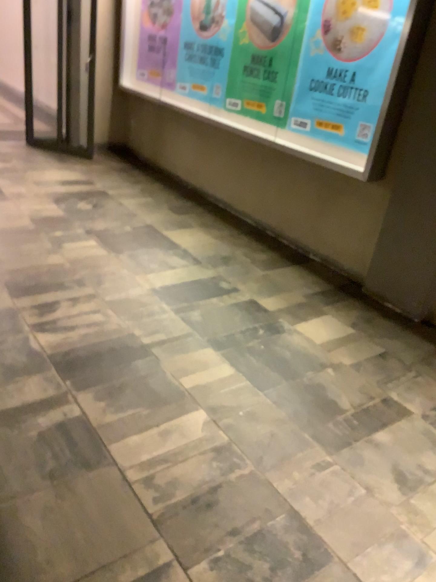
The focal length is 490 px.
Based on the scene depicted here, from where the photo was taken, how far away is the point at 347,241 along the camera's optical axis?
11.7ft

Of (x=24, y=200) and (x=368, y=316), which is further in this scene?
(x=24, y=200)

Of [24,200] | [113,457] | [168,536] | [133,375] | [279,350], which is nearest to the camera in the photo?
[168,536]

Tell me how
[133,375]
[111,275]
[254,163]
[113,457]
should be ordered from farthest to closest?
[254,163] > [111,275] > [133,375] > [113,457]

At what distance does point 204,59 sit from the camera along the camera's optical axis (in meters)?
4.58

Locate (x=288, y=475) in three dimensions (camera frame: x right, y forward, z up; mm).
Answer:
(271, 1856, -725)

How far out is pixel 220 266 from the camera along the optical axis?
3.37 m

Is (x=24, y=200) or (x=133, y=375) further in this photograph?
(x=24, y=200)

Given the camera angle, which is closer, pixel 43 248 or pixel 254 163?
pixel 43 248

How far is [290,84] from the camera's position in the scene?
3.71m

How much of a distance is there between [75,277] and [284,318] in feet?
4.19

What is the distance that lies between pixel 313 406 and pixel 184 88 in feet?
12.3

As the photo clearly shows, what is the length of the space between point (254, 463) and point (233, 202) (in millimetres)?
3057

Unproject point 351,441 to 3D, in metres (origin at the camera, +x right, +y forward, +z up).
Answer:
(0.57, 2.07, -0.66)

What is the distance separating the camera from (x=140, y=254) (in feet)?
11.0

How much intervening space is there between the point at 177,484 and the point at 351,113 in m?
2.66

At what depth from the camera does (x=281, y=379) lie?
2.38m

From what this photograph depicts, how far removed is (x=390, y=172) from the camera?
312cm

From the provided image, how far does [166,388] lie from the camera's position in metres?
2.19

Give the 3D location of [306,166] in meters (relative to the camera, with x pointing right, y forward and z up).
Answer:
(0.69, 3.78, 0.92)

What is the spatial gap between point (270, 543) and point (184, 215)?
2927 mm

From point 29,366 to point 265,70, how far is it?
118 inches

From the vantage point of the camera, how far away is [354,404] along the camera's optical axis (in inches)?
90.3
